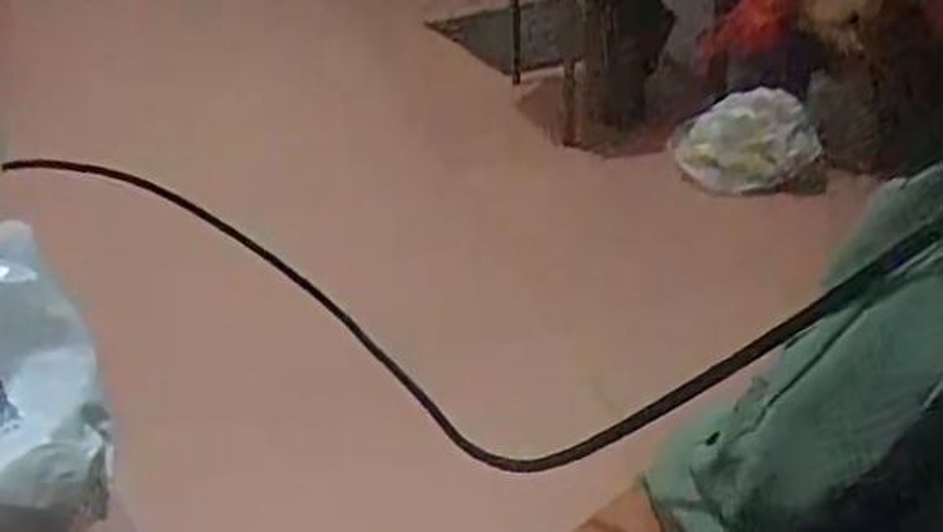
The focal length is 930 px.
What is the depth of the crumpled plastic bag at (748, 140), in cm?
180.5
